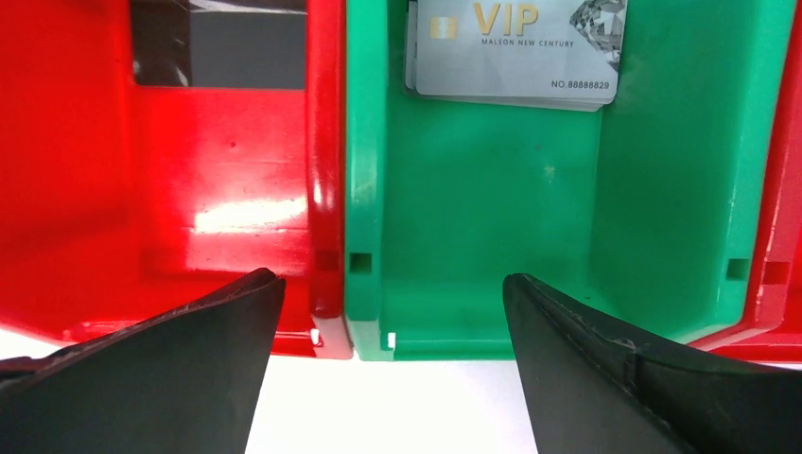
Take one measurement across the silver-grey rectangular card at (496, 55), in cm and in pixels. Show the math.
True size ≈ 8.9 cm
Edge pixels: (407, 55), (619, 55)
Apparent size = 619 − 407 = 212 px
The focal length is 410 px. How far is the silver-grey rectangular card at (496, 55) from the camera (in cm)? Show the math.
Distance from the camera = focal length × true size ÷ apparent size = 410 × 8.9 ÷ 212 = 17.2 cm
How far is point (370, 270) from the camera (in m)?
0.119
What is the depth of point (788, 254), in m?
0.117
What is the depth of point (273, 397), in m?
0.211
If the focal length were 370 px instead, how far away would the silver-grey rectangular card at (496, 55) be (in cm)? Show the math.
Distance from the camera = focal length × true size ÷ apparent size = 370 × 8.9 ÷ 212 = 15.5 cm
